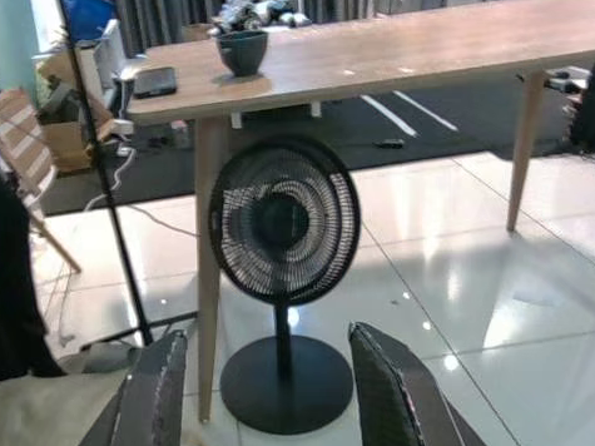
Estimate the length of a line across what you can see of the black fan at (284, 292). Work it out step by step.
True span: about 58.3 cm
Edge pixels: (284, 137), (284, 434)
Span in the image = 434 - 137 = 297 px
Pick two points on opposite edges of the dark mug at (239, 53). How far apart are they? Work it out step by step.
True span: about 7.5 cm
Edge pixels: (219, 53), (264, 53)
Span in the image = 264 - 219 = 45 px
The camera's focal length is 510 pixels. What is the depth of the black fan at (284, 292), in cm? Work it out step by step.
Depth = focal length * true span / span in the image = 510 * 58.3 / 297 = 100.1 cm
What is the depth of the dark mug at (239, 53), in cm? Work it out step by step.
Depth = focal length * true span / span in the image = 510 * 7.5 / 45 = 85.0 cm
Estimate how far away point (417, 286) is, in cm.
140.5
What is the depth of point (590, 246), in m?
1.451
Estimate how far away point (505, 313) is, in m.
1.260
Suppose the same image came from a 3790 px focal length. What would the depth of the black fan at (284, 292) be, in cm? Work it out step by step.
Depth = focal length * true span / span in the image = 3790 * 58.3 / 297 = 744.0 cm
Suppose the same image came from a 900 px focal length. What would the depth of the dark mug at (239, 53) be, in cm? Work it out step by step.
Depth = focal length * true span / span in the image = 900 * 7.5 / 45 = 150.0 cm
